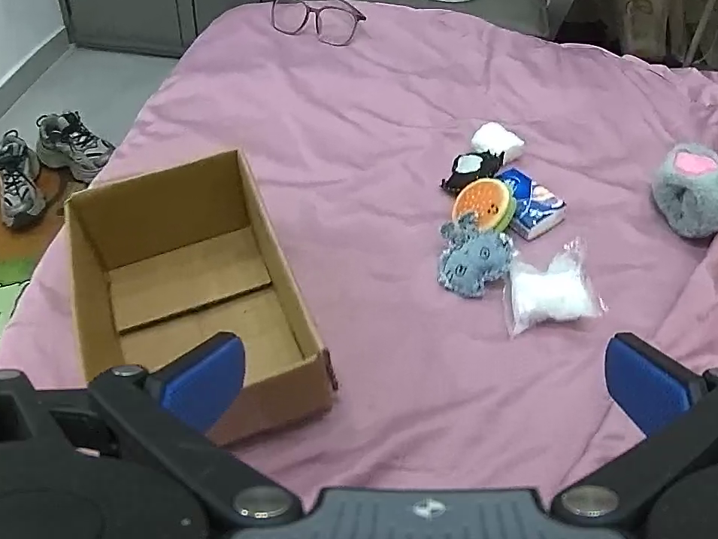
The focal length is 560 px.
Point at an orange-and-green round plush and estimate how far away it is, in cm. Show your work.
Position in the image: (488, 211)
Opposite edges: (458, 195), (513, 211)
Apparent size = sqrt((513 - 458)^2 + (211 - 195)^2) = 57 px
True size ≈ 5.2 cm
Distance from the camera = focal length * true size / apparent size = 560 * 5.2 / 57 = 51.1 cm
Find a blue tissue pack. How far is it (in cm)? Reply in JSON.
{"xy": [535, 203], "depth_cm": 51.5}
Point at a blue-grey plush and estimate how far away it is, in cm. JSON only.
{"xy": [473, 263], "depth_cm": 46.0}
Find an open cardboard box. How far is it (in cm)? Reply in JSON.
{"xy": [193, 275], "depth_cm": 45.0}
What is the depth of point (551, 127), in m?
0.631
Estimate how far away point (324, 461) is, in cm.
36.2
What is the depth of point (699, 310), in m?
0.448
